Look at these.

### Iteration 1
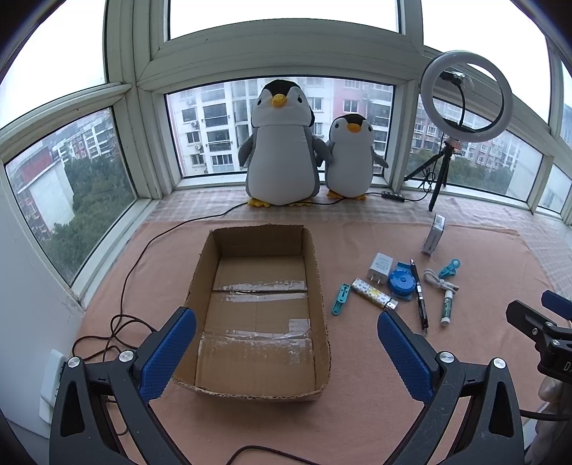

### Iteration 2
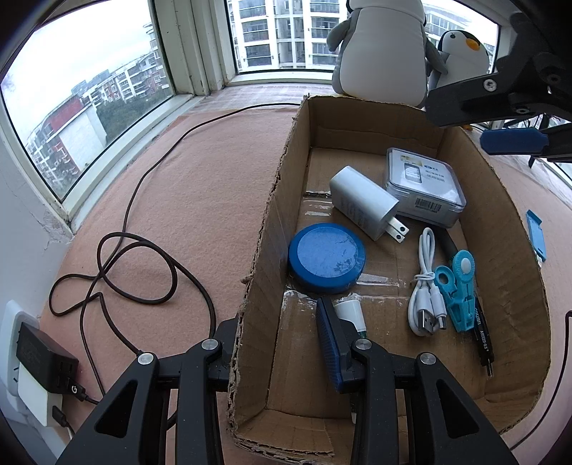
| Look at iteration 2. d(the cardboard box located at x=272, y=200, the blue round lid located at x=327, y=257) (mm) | 53 |
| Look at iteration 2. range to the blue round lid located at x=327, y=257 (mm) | 134 |
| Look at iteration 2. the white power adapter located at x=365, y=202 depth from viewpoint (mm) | 136 |
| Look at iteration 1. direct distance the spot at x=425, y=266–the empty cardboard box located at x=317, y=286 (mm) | 254 |
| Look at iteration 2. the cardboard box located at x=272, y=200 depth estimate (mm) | 104 |
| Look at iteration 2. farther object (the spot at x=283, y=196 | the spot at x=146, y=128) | spot at x=146, y=128 |
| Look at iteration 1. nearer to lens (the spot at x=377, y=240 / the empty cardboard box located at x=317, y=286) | empty cardboard box located at x=317, y=286 |
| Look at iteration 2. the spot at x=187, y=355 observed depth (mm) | 68 |
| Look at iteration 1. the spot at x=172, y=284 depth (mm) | 355 |
